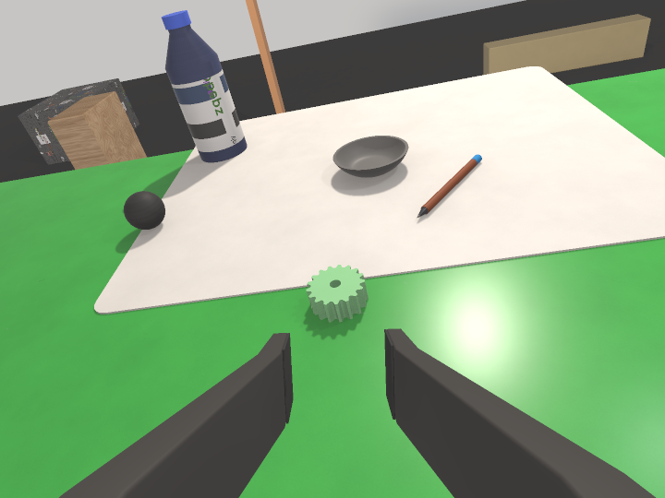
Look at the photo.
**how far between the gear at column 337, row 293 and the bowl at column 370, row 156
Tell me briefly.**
Roughly 23.4cm in a straight line.

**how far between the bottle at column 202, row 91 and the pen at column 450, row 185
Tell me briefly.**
Roughly 31.4cm in a straight line.

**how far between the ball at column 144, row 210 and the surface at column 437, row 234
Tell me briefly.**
Roughly 28.4cm in a straight line.

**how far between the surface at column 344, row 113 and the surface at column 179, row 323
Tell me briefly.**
Roughly 40.5cm in a straight line.

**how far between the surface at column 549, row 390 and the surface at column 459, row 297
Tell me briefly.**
Roughly 8.4cm in a straight line.

